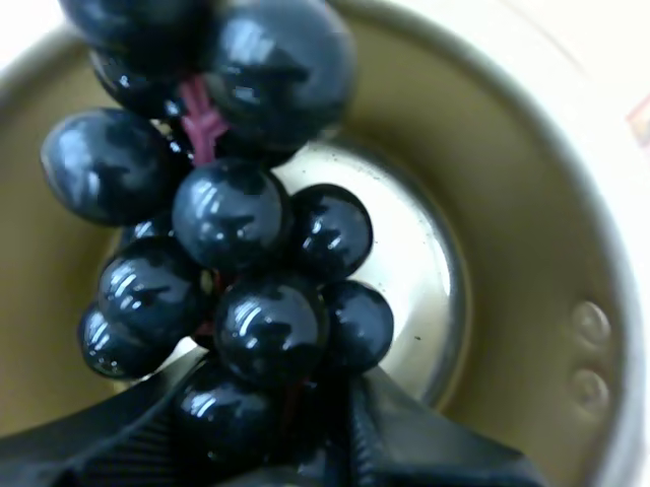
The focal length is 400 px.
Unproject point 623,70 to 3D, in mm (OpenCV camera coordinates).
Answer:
(103, -62, 135)

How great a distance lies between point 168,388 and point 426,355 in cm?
8.6

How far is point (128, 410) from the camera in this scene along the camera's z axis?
7.4 centimetres

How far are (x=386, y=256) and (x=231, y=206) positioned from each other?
0.075 metres

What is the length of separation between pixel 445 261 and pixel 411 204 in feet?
0.073

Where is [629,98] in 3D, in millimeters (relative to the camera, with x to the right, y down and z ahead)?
(105, -52, 136)

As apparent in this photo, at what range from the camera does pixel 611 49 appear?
0.135 meters

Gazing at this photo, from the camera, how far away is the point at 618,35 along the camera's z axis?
135 mm

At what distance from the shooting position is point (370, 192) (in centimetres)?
13.4

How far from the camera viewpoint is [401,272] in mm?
135

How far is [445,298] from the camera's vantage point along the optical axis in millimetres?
135

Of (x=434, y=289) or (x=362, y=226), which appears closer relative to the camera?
(x=362, y=226)

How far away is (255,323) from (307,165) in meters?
0.073

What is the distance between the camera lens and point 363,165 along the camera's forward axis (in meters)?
0.133

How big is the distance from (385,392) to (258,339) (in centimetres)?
3.1

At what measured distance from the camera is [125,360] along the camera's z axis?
83 millimetres

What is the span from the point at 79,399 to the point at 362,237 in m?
0.102

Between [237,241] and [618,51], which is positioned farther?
[618,51]

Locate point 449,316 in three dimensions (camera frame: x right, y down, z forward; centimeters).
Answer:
(4.2, 2.4, 13.6)

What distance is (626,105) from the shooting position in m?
0.136

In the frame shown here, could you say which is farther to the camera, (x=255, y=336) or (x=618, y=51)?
(x=618, y=51)
